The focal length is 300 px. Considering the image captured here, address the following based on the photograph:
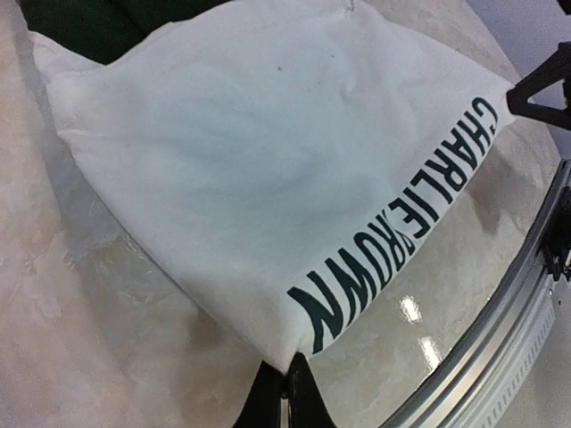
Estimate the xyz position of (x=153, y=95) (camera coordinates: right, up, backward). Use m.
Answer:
(-0.081, 0.071, -0.169)

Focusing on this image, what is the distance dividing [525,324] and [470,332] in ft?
0.381

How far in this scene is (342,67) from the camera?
0.217 meters

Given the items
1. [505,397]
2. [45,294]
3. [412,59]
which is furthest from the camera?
[505,397]

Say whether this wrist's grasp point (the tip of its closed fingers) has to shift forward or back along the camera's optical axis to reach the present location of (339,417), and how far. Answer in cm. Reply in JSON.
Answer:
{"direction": "back", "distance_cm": 3.5}

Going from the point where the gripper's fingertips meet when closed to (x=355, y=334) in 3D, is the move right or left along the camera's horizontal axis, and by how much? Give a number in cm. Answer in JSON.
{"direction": "right", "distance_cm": 5.0}

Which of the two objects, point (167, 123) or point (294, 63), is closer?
point (167, 123)

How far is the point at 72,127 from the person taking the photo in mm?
144

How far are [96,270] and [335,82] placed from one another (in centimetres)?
20.7

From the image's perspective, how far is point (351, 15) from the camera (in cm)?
23.3

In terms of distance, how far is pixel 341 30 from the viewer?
0.227m

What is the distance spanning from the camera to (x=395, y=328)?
20.7cm

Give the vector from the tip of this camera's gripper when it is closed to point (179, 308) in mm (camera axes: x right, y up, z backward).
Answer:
(-61, -5, -72)

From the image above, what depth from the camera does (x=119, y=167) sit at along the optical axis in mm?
143

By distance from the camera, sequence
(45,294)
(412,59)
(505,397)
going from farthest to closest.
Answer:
(505,397)
(412,59)
(45,294)

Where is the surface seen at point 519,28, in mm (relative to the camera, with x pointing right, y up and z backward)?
(451, 346, -384)

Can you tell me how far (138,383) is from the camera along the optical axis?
0.146 meters

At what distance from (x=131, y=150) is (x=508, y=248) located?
1.200 feet

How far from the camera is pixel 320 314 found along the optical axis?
0.304 ft

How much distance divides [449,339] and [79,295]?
282mm

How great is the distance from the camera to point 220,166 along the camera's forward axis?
168 mm

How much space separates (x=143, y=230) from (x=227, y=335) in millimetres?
83

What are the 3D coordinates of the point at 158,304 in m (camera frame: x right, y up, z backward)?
(-0.073, -0.056, -0.161)

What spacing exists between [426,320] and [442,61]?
20.4 centimetres

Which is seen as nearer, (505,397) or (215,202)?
(215,202)

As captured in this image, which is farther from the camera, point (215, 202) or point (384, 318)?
point (384, 318)

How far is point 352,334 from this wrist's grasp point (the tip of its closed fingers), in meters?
0.119
